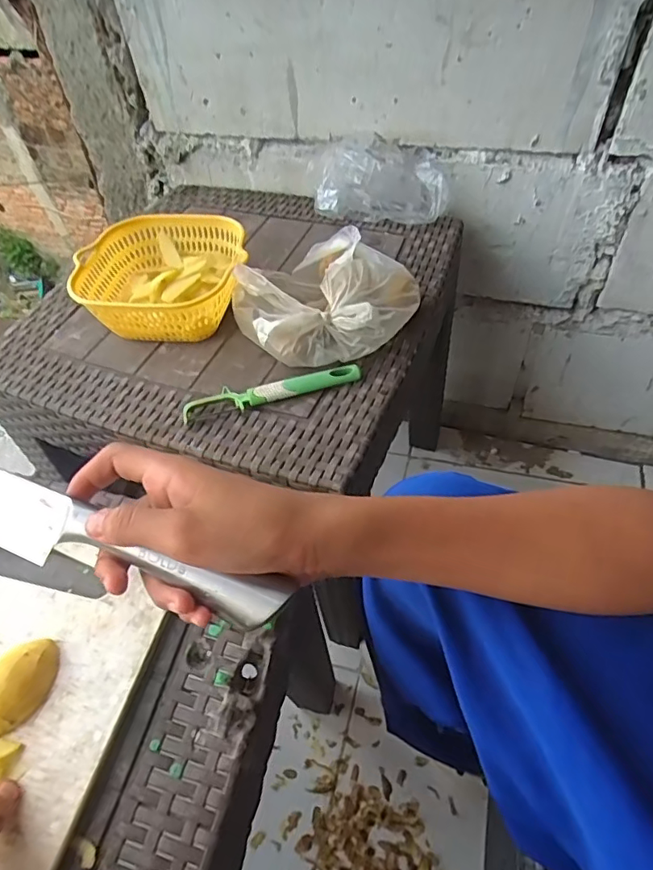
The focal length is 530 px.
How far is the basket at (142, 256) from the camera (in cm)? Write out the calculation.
Opposite edges: (72, 257), (248, 257)
True span ≈ 19.4 cm
Span in the image = 248 − 72 = 176 px
Distance from the camera = focal length × true span / span in the image = 530 × 19.4 / 176 = 58.4 cm
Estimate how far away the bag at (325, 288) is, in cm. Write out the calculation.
Opposite edges: (242, 334), (410, 272)
True span ≈ 18.3 cm
Span in the image = √((410 − 242)² + (334 − 272)²) = 179 px
Distance from the camera = focal length × true span / span in the image = 530 × 18.3 / 179 = 54.2 cm
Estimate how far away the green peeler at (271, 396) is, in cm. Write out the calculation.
Opposite edges: (182, 410), (362, 373)
True span ≈ 17.7 cm
Span in the image = √((362 − 182)² + (410 − 373)²) = 184 px
Distance from the camera = focal length × true span / span in the image = 530 × 17.7 / 184 = 51.0 cm
